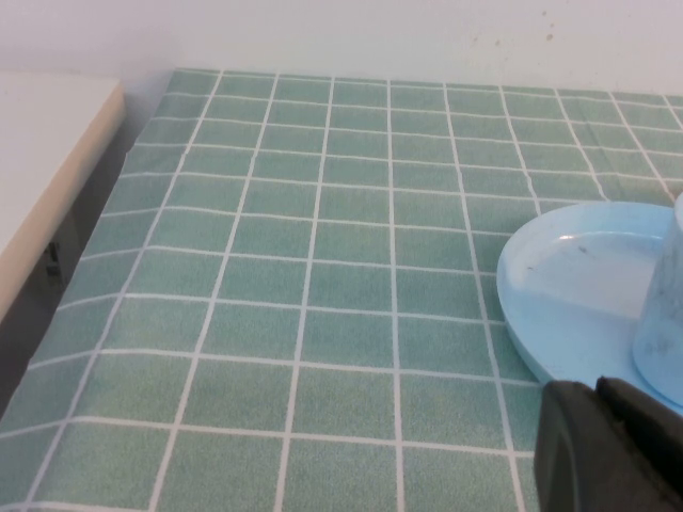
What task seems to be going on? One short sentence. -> The robot seems to be handling a light blue cup and plate, though the exact task isn't clear.
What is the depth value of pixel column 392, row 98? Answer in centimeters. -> The range from the camera to pixel column 392, row 98 is 57.8 cm.
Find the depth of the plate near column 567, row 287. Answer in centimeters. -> The range from the camera to the plate near column 567, row 287 is 40.7 cm.
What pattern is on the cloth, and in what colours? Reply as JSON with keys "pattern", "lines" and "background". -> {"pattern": "grid", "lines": "white", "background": "green"}
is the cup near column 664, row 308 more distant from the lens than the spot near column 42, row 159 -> no
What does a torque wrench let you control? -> How tightly a bolt is turned
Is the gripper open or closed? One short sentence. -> The dark fingers at the bottom right look closed or nearly closed.
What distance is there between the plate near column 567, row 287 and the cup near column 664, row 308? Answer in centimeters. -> The straight-line distance between the plate near column 567, row 287 and the cup near column 664, row 308 is 7.9 cm.
